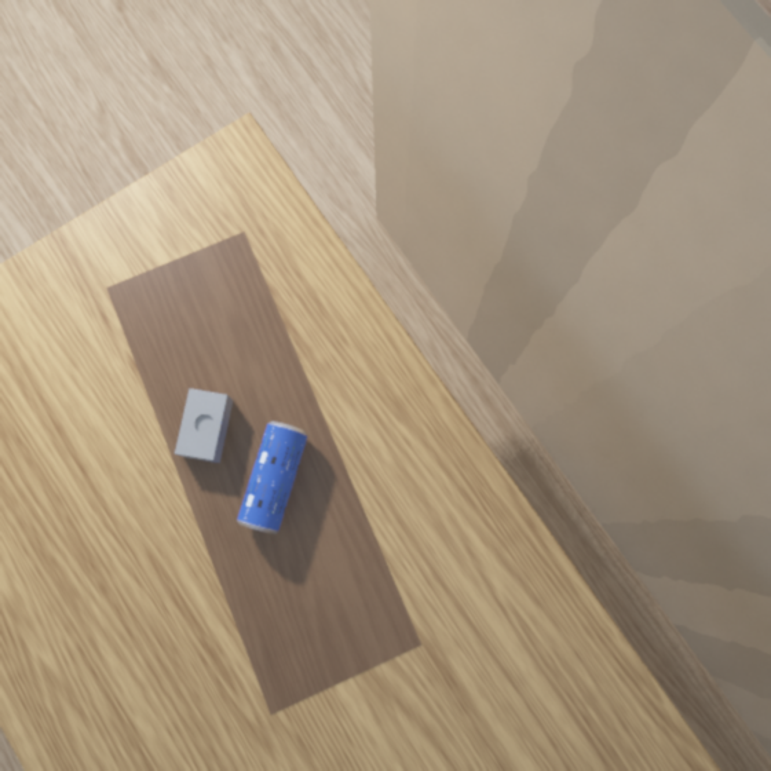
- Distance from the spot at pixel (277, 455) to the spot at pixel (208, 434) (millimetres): 96
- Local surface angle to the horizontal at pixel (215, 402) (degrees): 0
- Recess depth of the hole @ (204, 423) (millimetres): 5
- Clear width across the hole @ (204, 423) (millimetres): 25
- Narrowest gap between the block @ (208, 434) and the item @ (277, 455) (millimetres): 51
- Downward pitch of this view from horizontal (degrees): 79
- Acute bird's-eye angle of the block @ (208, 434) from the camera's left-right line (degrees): 80
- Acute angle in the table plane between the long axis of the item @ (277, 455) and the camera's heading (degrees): 16
